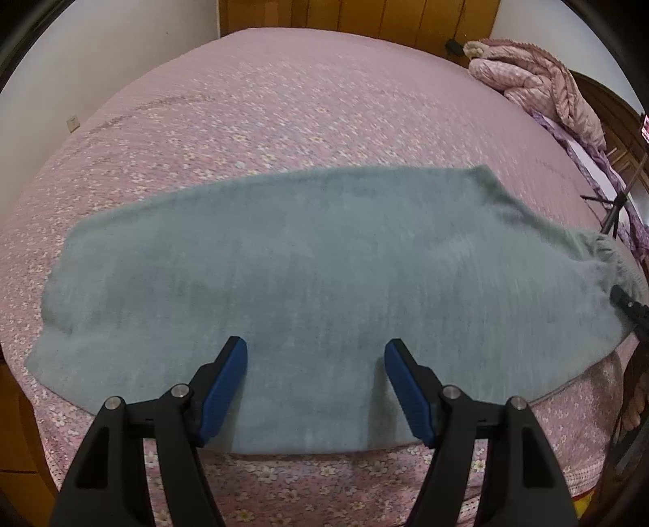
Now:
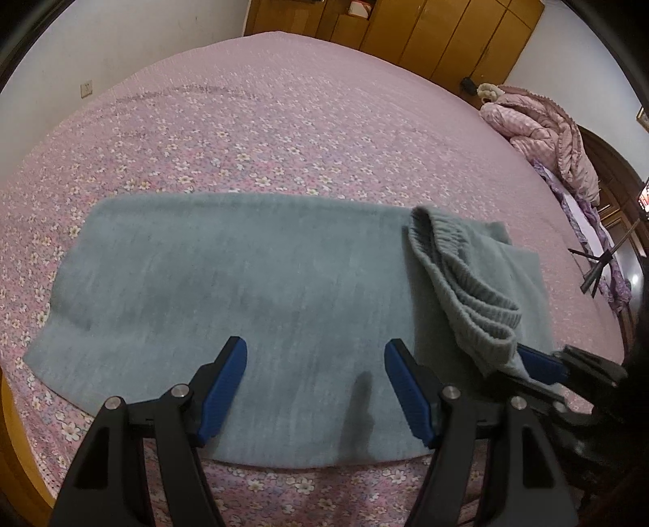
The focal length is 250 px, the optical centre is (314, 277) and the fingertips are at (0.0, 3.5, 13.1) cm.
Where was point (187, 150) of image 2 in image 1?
[142, 162]
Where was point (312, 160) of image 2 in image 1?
[257, 142]
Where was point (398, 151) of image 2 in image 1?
[359, 114]
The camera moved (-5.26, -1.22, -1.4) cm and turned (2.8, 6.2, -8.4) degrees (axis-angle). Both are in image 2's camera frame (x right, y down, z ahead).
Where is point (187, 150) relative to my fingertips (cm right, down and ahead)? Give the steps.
In image 1: (142, 162)
Lens distortion: too large to triangulate
Estimated depth ≈ 18.0 cm
Right of the camera ≈ -11.3 cm
Down from the camera ≈ -11.3 cm
Offset = (right, down, depth) - fingertips = (-11.3, -11.3, 18.0) - (0.0, 3.5, 13.1) = (-11.3, -14.8, 4.9) cm
Between the fingers? no
